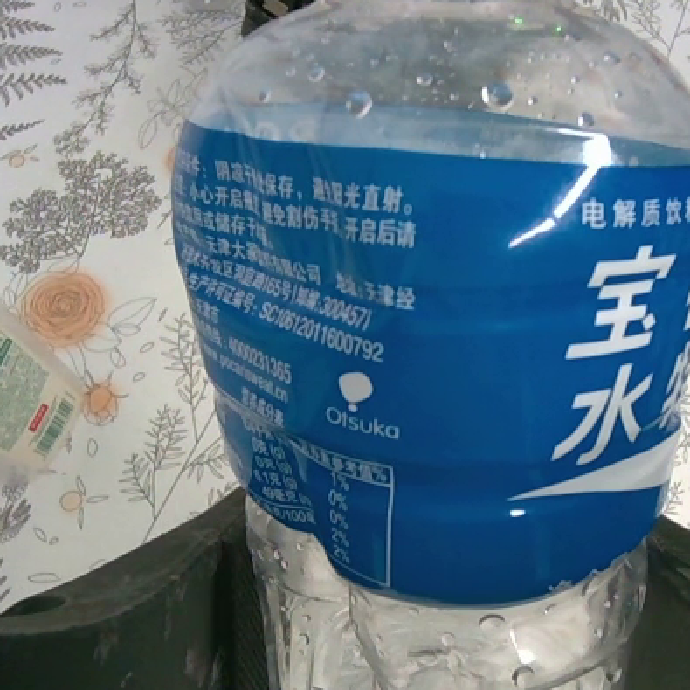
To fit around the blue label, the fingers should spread 53 mm.
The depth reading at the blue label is 62 mm.
